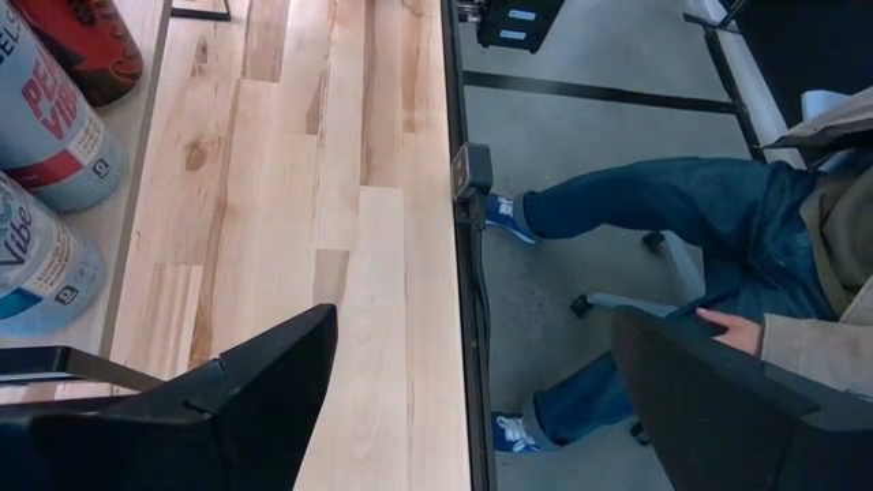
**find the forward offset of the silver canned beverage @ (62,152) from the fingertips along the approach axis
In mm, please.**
109 millimetres

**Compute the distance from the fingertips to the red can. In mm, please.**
256 millimetres

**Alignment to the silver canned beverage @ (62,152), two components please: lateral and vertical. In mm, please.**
186 millimetres left, 28 millimetres up

